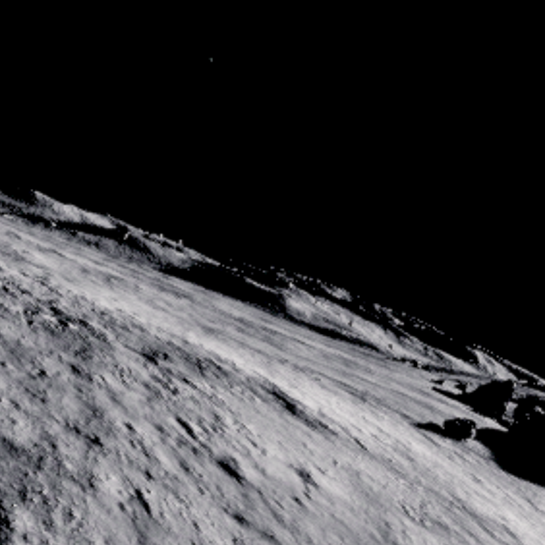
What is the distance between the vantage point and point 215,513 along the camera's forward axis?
11.6m

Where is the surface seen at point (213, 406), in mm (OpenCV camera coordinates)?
(-1882, 4323, 18965)

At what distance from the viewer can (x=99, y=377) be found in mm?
16705

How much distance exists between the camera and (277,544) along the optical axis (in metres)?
11.6

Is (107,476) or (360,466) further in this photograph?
(360,466)

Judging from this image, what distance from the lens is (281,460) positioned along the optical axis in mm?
16689

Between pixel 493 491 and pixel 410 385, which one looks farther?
pixel 410 385

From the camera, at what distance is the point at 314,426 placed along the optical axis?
23.5m

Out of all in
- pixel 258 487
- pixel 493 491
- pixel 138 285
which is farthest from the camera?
pixel 138 285

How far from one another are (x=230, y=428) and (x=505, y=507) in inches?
622

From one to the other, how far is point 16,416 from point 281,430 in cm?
1020

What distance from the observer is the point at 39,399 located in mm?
13075

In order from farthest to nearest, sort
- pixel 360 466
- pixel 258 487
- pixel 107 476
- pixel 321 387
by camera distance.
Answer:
pixel 321 387 > pixel 360 466 > pixel 258 487 > pixel 107 476

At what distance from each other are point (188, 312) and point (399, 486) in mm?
45813

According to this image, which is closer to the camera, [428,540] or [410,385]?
[428,540]

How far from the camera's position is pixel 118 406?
49.1ft

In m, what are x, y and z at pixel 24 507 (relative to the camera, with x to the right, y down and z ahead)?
(-3.80, 3.60, 8.67)

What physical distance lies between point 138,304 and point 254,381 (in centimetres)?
2124

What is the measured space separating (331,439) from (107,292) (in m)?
27.9

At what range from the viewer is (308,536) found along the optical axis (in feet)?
41.4

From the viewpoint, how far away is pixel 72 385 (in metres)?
15.0

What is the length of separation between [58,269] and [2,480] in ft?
151

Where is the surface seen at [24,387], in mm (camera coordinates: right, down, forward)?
(-5662, 2649, 13365)
